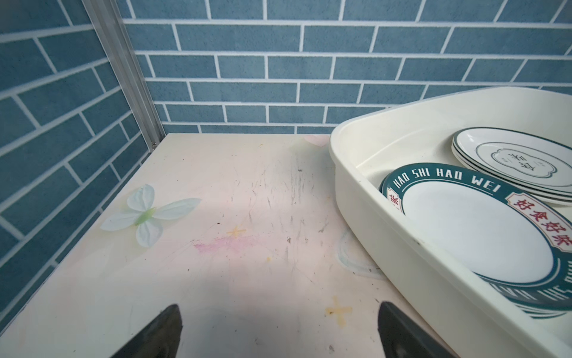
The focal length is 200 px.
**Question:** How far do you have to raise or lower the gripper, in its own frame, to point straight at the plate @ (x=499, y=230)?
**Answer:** Down: 39 mm.

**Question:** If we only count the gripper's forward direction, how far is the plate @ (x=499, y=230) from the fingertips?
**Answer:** Approximately 113 mm.

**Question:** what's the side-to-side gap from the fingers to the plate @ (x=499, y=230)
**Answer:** Right: 240 mm.

